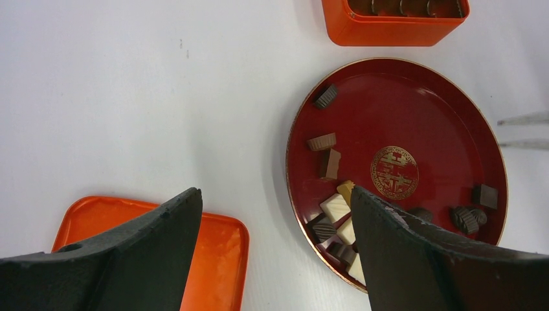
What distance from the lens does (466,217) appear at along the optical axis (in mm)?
345

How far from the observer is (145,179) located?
0.993 ft

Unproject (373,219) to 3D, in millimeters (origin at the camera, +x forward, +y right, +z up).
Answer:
(111, 38, -25)

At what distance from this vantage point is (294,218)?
327 mm

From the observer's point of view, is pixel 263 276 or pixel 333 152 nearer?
pixel 263 276

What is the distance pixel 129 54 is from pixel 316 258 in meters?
0.325

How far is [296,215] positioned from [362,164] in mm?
115

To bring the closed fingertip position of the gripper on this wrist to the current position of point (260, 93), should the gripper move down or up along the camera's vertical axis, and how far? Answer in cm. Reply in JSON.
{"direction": "up", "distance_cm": 9.7}

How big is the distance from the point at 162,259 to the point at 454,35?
1.692ft

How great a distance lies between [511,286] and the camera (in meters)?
0.049

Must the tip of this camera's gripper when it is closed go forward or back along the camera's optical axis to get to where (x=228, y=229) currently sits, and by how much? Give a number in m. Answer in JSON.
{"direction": "forward", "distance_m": 0.158}

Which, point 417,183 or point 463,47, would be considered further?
point 463,47

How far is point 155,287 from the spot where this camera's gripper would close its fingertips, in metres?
0.074

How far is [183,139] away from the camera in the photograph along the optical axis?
31.9 cm

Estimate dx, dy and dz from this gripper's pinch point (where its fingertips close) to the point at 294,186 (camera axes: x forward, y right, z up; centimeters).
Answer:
(17.4, 2.0, -1.6)

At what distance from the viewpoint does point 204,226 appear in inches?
11.92

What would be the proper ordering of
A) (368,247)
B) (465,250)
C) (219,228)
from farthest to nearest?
(219,228)
(368,247)
(465,250)

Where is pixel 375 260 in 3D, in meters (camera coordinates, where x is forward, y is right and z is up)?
(0.109, 0.038, -0.041)

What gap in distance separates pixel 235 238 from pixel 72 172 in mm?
184

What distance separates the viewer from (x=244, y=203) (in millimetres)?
319

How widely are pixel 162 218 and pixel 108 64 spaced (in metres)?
0.298

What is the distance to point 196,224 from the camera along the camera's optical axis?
137mm

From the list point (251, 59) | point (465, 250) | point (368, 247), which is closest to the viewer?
point (465, 250)

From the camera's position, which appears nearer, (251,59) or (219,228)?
(219,228)

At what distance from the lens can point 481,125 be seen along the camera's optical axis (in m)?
0.383

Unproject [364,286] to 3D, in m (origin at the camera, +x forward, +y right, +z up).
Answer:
(0.307, 0.094, -0.143)

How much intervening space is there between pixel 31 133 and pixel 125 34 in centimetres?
14.9
